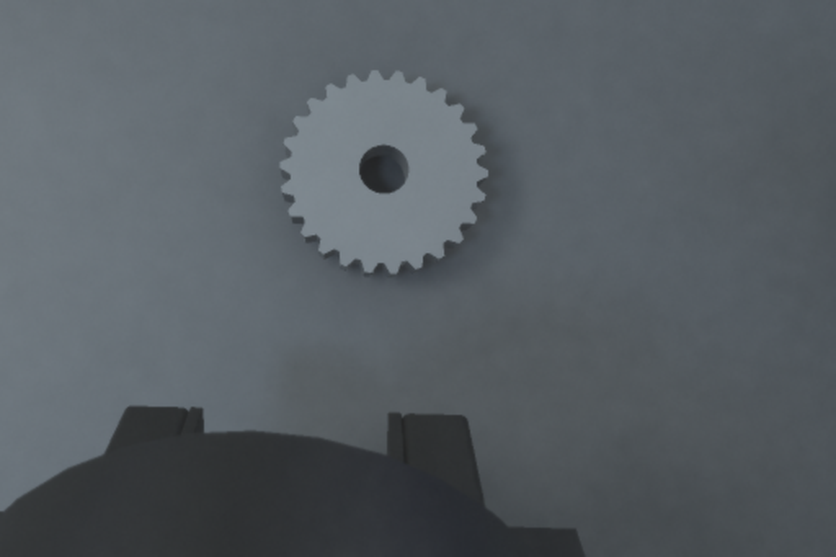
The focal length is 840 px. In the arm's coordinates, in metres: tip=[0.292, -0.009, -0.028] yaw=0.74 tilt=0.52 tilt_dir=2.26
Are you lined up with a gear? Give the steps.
Gear: pixel (400, 138)
Spot straight below the gripper: (304, 413)
Error right in the image ≈ 0.021 m
Error up in the image ≈ 0.063 m
Image right, in the arm's axes = (cos(yaw), sin(yaw)) = (cos(0.74), sin(0.74)) = (0.738, 0.674)
Image up, in the arm's axes = (-sin(yaw), cos(yaw)) = (-0.674, 0.738)
Move = error right * image right + error up * image up = 0.021 * (0.738, 0.674) + 0.063 * (-0.674, 0.738) = (-0.027, 0.061) m
Goal = tip + move = (0.292, -0.009) + (-0.027, 0.061) = (0.265, 0.052) m
Length of the move = sqrt((-0.027)^2 + 0.061^2) = 0.067 m
Lined up (within 0.02 m)? 0.067 >= 0.02, so no
